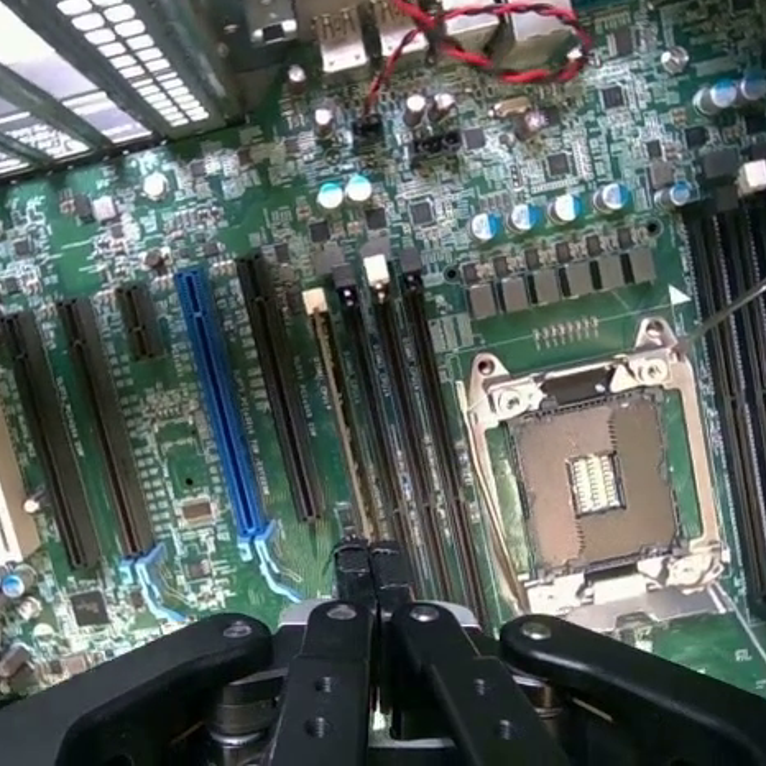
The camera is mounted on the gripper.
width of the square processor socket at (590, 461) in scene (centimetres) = 5
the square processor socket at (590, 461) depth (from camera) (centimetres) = 22
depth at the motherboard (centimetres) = 21
